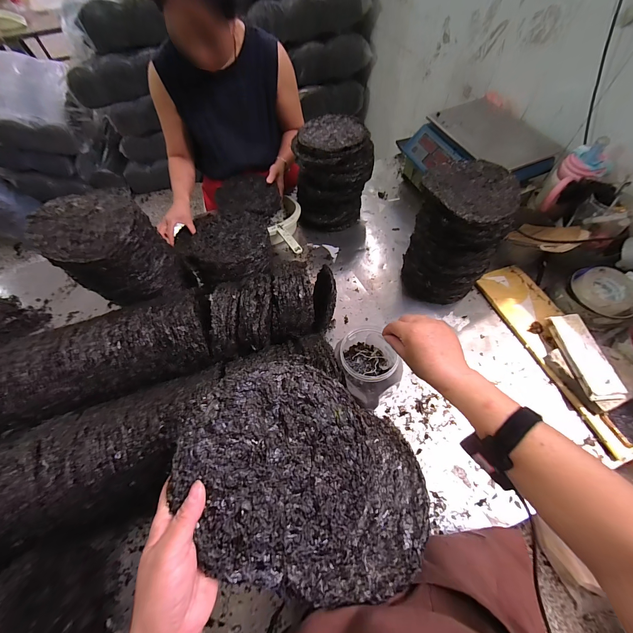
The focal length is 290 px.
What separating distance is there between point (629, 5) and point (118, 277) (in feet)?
4.268

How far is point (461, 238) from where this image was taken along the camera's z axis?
1.996 feet

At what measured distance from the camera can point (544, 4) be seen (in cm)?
81.0

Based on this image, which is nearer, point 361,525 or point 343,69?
point 361,525

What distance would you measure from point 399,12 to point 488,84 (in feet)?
2.179

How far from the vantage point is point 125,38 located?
148.2cm

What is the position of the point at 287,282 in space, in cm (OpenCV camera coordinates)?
(-6.5, -7.5, 63.5)

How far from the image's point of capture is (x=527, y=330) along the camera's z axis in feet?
2.455

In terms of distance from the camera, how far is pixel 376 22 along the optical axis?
1467 mm

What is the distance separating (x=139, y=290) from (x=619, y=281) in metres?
1.195

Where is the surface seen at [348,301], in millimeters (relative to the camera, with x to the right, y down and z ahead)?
(93, -44, 842)

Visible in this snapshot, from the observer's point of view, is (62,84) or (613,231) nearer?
(613,231)

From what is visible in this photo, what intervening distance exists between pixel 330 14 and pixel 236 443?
1943mm

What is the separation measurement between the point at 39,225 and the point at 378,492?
2.460 feet

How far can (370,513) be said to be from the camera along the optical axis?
0.322 meters

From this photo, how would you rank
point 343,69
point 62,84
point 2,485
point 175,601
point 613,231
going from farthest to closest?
point 62,84 > point 343,69 > point 613,231 > point 2,485 > point 175,601

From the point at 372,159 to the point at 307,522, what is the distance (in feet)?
2.848

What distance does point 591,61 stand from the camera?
74.2 cm

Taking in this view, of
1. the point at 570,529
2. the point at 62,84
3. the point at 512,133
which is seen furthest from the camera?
the point at 62,84

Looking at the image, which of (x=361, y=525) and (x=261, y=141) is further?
(x=261, y=141)

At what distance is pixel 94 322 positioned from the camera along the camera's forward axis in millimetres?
608

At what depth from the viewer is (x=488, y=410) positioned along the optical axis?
0.326 meters

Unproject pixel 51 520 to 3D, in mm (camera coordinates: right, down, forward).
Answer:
(-421, 323, 459)
